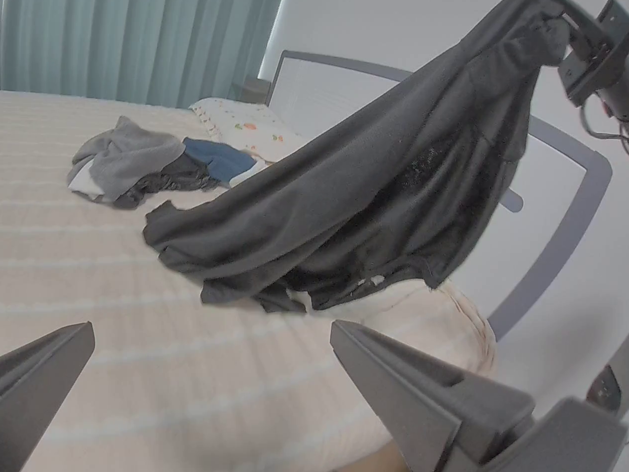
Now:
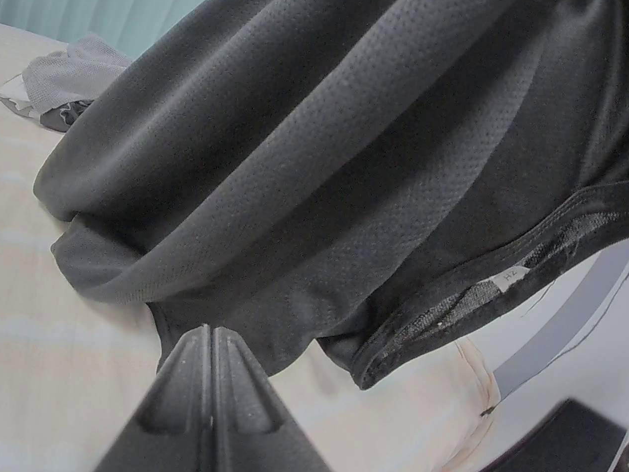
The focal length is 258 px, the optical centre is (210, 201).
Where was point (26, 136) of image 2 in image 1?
[111, 220]
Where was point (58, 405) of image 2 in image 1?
[211, 377]
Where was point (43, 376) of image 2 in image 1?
[199, 365]
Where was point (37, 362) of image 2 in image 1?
[194, 360]
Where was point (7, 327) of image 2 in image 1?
[172, 348]
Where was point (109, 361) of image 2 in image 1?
[226, 350]
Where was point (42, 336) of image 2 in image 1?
[191, 347]
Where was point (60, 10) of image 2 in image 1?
[58, 63]
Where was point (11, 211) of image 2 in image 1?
[137, 283]
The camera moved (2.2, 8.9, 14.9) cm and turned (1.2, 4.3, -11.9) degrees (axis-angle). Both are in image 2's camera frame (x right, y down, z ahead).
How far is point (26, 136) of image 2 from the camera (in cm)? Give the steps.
In image 1: (111, 220)
Lens distortion: too large to triangulate
Estimated depth ≈ 28.9 cm
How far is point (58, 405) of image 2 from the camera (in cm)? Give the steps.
In image 1: (211, 377)
Lens distortion: too large to triangulate
Estimated depth ≈ 10.3 cm
